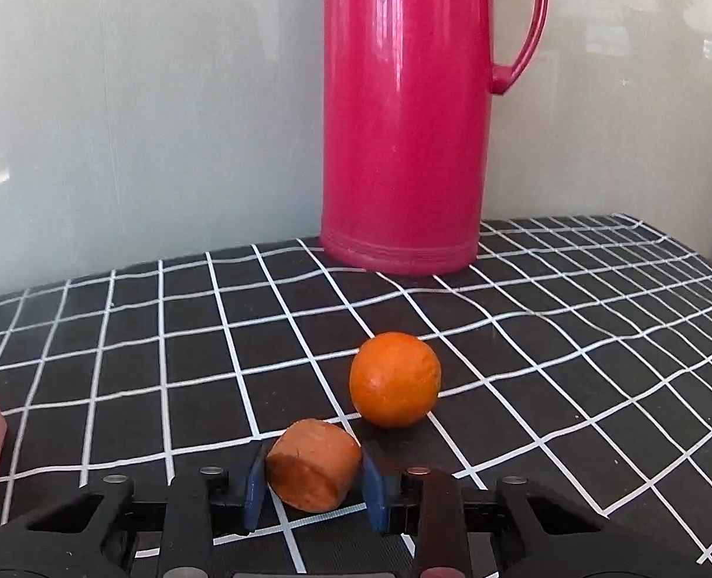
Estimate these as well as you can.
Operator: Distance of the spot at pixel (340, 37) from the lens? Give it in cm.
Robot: It's 27.1 cm away.
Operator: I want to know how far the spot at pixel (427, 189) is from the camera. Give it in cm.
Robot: Close to 30.1 cm.
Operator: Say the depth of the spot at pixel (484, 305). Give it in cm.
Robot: 28.4 cm, roughly.
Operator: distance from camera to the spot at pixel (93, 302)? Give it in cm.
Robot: That's 26.7 cm.
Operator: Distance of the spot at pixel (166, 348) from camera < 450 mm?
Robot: Yes.
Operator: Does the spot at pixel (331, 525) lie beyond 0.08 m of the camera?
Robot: Yes.
